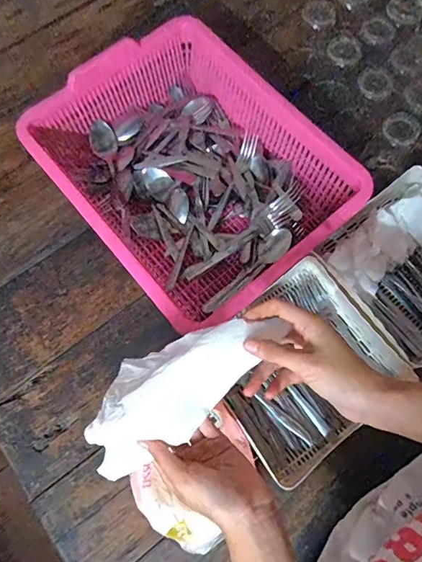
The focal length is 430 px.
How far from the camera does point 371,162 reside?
69.8 centimetres

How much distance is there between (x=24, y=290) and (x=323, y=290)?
1.442ft

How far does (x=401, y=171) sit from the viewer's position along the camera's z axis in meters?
0.67

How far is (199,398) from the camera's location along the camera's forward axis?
36.3 centimetres

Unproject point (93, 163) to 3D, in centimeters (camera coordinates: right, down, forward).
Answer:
(-17.5, -17.5, 63.6)

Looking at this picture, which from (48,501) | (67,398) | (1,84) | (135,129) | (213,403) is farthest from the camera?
(1,84)

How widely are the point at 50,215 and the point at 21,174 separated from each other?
0.314ft

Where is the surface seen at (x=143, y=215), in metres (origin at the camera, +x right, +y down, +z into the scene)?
(-0.100, -0.098, 0.636)

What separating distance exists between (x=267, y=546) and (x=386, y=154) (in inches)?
22.68

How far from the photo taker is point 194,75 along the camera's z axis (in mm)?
684

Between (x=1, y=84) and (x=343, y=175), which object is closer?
(x=343, y=175)

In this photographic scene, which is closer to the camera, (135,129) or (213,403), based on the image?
(213,403)

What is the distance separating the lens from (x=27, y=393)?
0.59 metres

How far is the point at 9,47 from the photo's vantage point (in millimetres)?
800

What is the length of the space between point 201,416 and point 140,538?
274 mm

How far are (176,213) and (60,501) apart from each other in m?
0.41

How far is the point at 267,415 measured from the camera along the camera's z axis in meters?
0.56

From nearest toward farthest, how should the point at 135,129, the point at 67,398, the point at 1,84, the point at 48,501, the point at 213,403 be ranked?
the point at 213,403 < the point at 48,501 < the point at 67,398 < the point at 135,129 < the point at 1,84

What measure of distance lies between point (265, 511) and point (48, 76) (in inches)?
31.05

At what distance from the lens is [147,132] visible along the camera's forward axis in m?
0.67

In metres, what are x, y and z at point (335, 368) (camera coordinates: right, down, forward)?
(0.096, 0.067, 0.328)

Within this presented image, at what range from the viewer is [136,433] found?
36.0cm
